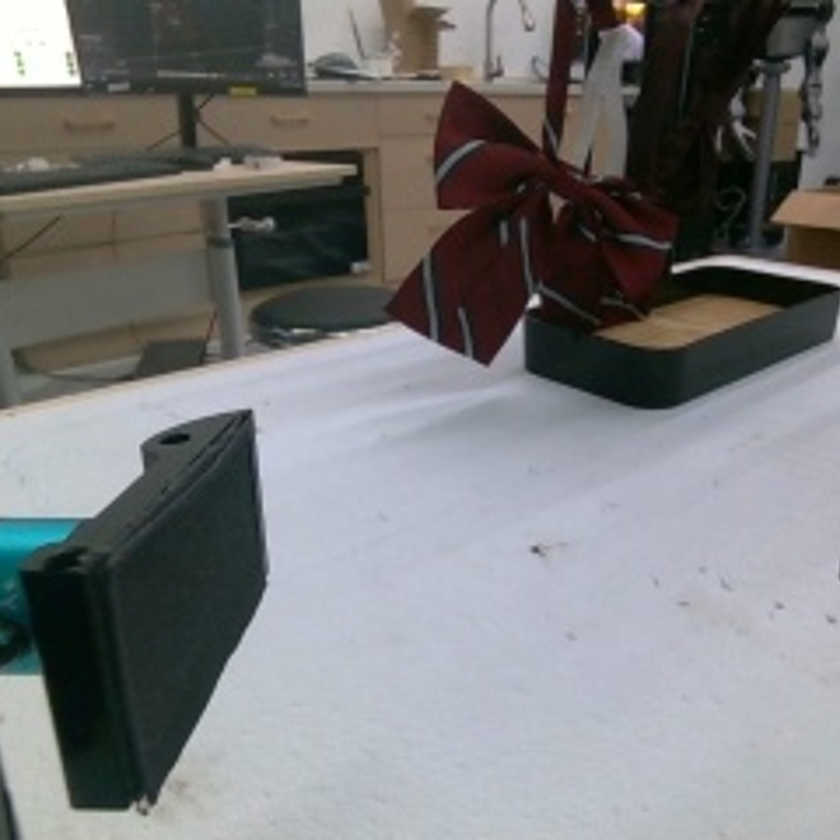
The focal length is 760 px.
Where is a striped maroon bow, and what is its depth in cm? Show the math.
Location: (579, 253)
Edges: (488, 361), (563, 165)
Apparent size = sqrt((563 - 488)^2 + (361 - 165)^2) = 210 px
True size: about 9.7 cm
Distance from the camera = focal length * true size / apparent size = 760 * 9.7 / 210 = 35.1 cm
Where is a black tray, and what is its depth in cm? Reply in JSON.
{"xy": [645, 376], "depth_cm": 35.6}
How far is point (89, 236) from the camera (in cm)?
220.5
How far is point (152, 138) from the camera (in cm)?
231.4
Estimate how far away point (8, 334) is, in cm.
161.5
